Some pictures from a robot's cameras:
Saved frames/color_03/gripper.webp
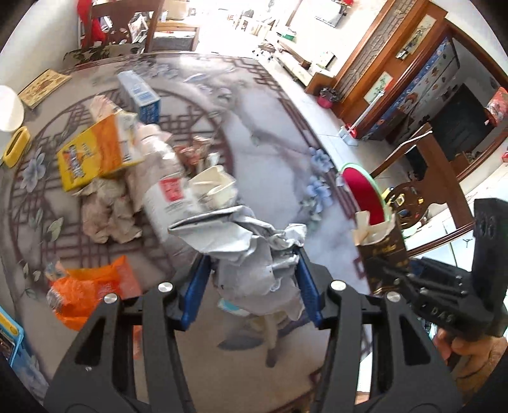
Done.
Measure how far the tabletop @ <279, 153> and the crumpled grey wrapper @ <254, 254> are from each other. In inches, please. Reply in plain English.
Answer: Approximately 11.4 inches.
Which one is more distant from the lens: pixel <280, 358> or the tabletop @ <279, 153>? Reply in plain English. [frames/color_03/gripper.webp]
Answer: The tabletop @ <279, 153> is farther.
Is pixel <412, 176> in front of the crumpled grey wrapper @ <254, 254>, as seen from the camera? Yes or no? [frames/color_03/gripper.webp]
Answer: no
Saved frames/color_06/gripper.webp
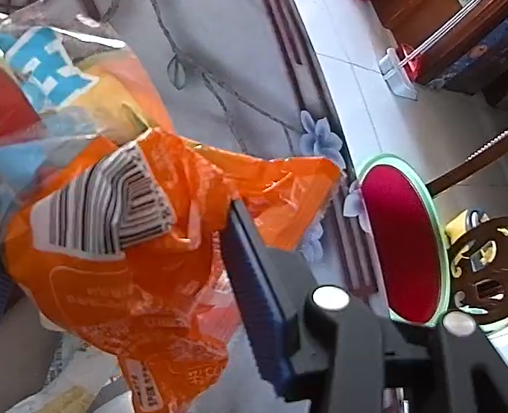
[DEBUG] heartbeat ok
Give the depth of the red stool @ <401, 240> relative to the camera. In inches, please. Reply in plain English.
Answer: About 27.7 inches.
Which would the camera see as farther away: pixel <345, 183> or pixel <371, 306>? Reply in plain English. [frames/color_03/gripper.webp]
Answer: My answer is pixel <345, 183>.
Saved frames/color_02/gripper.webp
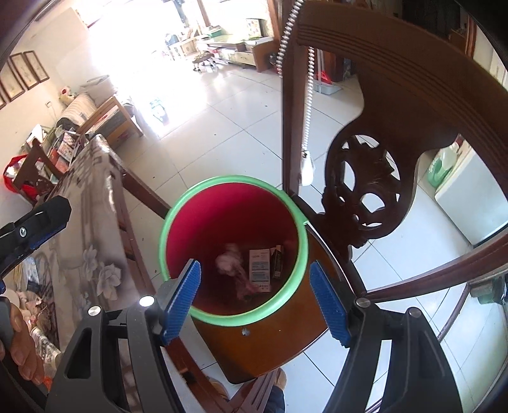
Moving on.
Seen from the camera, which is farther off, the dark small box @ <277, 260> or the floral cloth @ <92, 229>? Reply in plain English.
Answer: The dark small box is further away.
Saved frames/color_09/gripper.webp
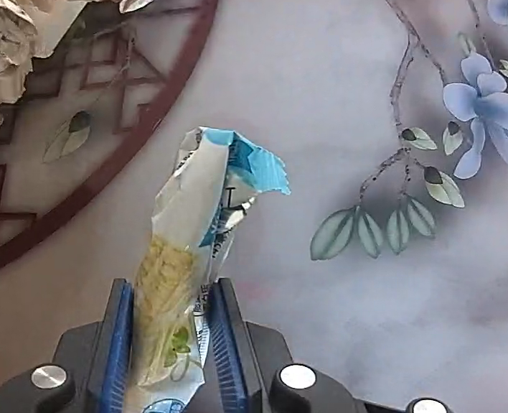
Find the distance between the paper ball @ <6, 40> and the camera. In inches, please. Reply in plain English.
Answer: Approximately 7.6 inches.
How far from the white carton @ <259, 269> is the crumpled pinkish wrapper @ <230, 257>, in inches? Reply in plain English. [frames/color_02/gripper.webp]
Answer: My estimate is 3.1 inches.
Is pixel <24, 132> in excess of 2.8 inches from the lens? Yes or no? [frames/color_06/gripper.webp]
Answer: yes
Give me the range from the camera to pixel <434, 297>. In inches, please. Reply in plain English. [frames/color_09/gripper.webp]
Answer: Approximately 7.2 inches.
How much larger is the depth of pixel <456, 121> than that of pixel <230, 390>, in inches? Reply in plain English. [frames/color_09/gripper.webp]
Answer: My estimate is 4.9 inches.
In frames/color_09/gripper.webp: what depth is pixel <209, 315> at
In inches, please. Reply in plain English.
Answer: Roughly 4.3 inches from the viewpoint.
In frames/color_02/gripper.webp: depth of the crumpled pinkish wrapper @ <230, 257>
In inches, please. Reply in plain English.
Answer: Close to 18.2 inches.
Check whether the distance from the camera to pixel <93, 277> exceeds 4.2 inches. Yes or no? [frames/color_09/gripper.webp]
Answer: yes
